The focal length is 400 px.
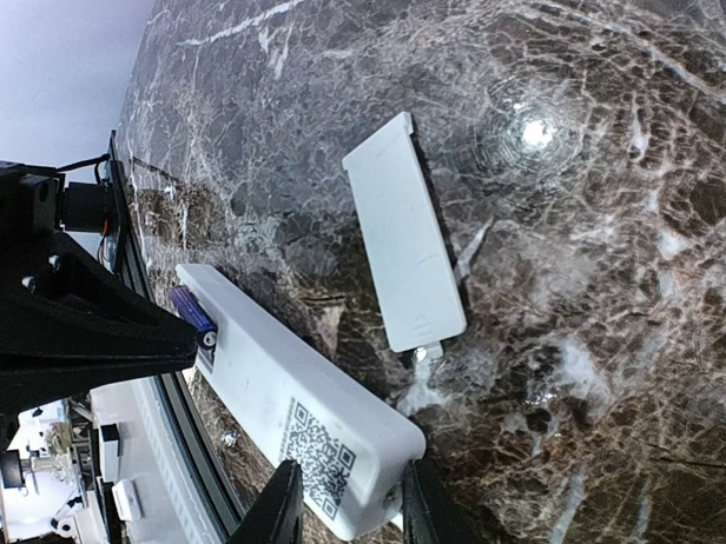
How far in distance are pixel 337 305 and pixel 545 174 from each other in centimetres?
7.4

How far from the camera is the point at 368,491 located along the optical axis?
87 mm

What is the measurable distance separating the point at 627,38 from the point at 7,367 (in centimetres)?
19.2

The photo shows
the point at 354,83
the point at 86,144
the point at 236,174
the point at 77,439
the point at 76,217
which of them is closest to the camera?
the point at 354,83

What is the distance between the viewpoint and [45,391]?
0.10 metres

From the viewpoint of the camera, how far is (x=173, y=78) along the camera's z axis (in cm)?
28.8

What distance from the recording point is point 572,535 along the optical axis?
0.07 m

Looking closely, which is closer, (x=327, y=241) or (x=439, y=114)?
(x=439, y=114)

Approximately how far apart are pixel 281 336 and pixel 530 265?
0.08 m

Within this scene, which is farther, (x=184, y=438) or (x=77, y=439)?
(x=77, y=439)

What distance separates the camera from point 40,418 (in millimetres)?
2315

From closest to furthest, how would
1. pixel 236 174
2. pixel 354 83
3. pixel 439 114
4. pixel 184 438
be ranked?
1. pixel 439 114
2. pixel 354 83
3. pixel 236 174
4. pixel 184 438

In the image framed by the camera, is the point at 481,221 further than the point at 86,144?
No

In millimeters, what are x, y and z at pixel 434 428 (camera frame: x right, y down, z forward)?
(19, 40, 99)

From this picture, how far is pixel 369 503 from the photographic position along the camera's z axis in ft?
0.29

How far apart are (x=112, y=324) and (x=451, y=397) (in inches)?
4.06

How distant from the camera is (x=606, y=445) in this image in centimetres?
6.7

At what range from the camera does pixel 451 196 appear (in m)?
0.10

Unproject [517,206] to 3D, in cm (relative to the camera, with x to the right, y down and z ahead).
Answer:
(3.4, -1.4, 8.4)

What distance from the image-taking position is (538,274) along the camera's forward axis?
0.265 feet

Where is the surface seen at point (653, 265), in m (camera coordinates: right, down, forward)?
(0.055, -0.001, 0.063)

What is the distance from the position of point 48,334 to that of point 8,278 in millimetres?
22

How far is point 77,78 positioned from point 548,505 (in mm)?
712
